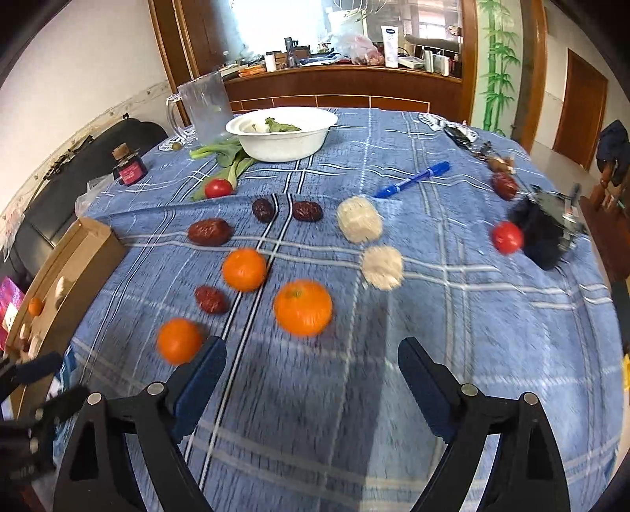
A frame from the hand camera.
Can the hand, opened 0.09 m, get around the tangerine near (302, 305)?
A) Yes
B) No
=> A)
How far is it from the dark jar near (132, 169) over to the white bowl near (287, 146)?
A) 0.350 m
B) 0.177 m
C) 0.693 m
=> A)
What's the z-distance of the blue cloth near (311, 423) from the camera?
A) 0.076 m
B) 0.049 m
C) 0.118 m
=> C)
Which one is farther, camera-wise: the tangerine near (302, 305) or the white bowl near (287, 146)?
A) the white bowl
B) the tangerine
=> A)
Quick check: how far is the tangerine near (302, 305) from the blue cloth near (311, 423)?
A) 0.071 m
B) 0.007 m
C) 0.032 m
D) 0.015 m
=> A)
